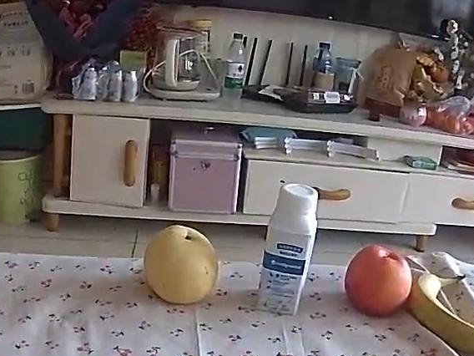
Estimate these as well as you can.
(1) Hauling the banana over to the white milk bottle @ (287,247), which side of the banana is the trailing side, left or right?
Solution: right
(2) A hand sweeping in sideways from the right side of the frame would come level with which one first, the red apple or the banana?
Solution: the banana
(3) Taking max over x of the image's centre point and the red apple, which would be picked, the centre or the object?
Solution: the object
